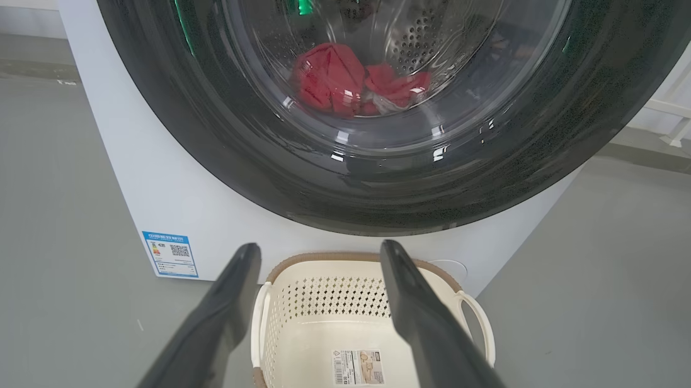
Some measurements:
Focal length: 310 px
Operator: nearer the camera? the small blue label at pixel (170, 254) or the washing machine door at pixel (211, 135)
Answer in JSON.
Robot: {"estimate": "washing machine door"}
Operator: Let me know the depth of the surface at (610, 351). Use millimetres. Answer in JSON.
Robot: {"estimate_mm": 567}
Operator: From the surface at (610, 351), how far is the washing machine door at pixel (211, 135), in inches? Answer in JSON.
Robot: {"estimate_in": 29.9}
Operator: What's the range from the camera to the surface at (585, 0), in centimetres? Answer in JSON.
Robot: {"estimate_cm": 24.8}
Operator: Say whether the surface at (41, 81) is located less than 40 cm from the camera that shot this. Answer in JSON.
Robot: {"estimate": false}
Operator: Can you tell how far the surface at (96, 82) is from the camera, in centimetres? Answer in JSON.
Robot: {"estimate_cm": 30.0}
